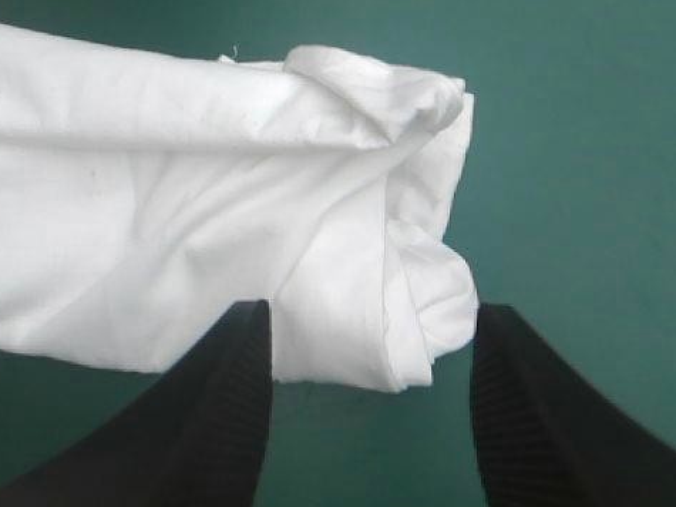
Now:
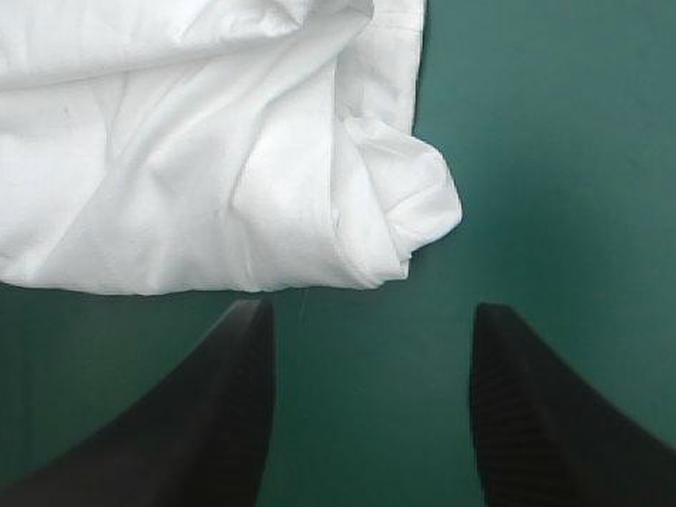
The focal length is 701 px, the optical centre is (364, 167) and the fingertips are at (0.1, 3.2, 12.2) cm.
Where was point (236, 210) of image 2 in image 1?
[281, 303]
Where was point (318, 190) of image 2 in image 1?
[369, 295]
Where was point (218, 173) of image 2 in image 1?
[270, 265]
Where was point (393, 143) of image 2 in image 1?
[428, 250]
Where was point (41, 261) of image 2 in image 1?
[38, 326]
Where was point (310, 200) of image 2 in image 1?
[361, 305]
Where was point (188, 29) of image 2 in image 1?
[267, 125]
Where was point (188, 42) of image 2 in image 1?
[267, 137]
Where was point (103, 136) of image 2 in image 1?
[132, 207]
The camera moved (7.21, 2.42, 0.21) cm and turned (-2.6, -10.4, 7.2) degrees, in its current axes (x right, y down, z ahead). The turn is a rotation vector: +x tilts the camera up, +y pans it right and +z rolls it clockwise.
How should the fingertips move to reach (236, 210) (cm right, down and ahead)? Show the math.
In image 1: (281, 303)
Lens distortion: small
Corrected for the turn = (281, 303) rotated by (2.6, 10.4, -7.2) degrees = (424, 271)
Shift in x = 424 - 236 = 188 px
Pixels from centre = 424 - 364 = 60 px
Depth = (focal length * move right - pixels from centre * move ahead) / shift = (701 * 7.21 - 60 * 0.21) / 188 = (5054.21 - 12.6) / 188 = 5041.61 / 188 = 26.8 cm
Right of the camera = (x - centre x) * depth / focal length = (236 - 364) * 26.8 / 701 = -4.9 cm
Down from the camera = (y - centre y) * depth / focal length = (210 - 167) * 26.8 / 701 = 1.6 cm
From the fingertips = (right, down, depth) - fingertips = (-4.9, 1.6, 26.8) - (0.1, 3.2, 12.2) = (-5.0, -1.6, 14.6) cm
Between the fingers? no
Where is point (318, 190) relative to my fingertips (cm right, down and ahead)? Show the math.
In image 1: (369, 295)
Lens distortion: small
Corrected for the turn = (369, 295) rotated by (2.6, 10.4, -7.2) degrees = (511, 255)
Shift in x = 511 - 318 = 193 px
Pixels from centre = 511 - 364 = 147 px
Depth = (focal length * move right - pixels from centre * move ahead) / shift = (701 * 7.21 - 147 * 0.21) / 193 = (5054.21 - 30.87) / 193 = 5023.34 / 193 = 26.0 cm
Right of the camera = (x - centre x) * depth / focal length = (318 - 364) * 26.0 / 701 = -1.7 cm
Down from the camera = (y - centre y) * depth / focal length = (190 - 167) * 26.0 / 701 = 0.9 cm
From the fingertips = (right, down, depth) - fingertips = (-1.7, 0.9, 26.0) - (0.1, 3.2, 12.2) = (-1.8, -2.3, 13.8) cm
Between the fingers? no
